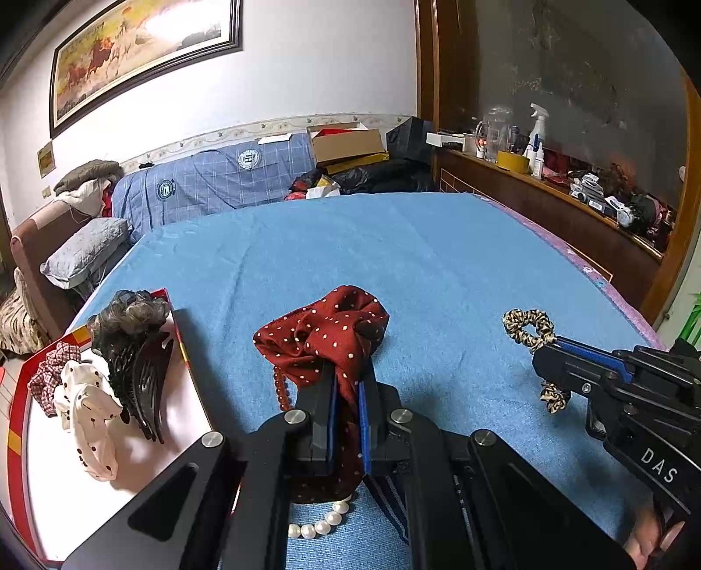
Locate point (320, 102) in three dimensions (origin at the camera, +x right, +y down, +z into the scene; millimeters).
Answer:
(-180, -1216, 1402)

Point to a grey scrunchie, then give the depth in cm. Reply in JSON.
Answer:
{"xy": [127, 314], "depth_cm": 17.1}

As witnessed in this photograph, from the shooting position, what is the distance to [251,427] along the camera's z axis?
171mm

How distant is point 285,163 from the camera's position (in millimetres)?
1351

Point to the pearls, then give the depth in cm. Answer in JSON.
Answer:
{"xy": [320, 524], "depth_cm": 11.3}

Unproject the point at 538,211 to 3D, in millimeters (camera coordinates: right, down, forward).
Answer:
(514, -223, 573)

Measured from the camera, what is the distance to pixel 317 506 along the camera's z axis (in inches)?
4.97

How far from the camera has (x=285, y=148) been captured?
1.339 meters

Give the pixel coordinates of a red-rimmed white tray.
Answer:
[145, 465]

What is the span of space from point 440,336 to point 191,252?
1.329 feet

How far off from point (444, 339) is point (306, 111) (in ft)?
5.659

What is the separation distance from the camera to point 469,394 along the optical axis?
0.191 m

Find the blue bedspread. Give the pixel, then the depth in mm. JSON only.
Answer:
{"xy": [394, 254], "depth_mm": 371}

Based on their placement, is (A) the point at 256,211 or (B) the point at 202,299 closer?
(B) the point at 202,299

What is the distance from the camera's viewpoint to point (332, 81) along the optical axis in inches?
52.12

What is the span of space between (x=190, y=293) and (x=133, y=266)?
0.204 metres

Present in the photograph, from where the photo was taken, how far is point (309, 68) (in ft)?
4.085

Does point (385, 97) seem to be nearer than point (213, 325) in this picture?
No

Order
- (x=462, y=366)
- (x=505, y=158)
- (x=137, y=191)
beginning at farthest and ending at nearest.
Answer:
1. (x=137, y=191)
2. (x=505, y=158)
3. (x=462, y=366)

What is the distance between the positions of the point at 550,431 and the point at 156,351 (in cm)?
33.0

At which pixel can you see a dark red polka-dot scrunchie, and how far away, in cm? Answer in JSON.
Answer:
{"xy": [327, 329], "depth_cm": 10.9}

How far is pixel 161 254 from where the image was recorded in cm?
40.2

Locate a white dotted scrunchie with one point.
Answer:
[88,408]
